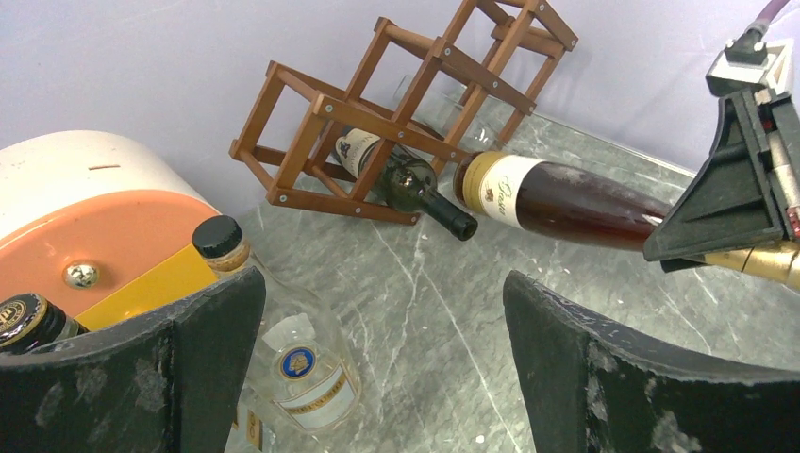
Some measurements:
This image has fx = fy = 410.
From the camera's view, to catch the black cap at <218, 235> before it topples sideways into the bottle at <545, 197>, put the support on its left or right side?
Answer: Right.
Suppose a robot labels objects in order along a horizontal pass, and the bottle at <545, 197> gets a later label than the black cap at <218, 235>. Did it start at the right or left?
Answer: Left.
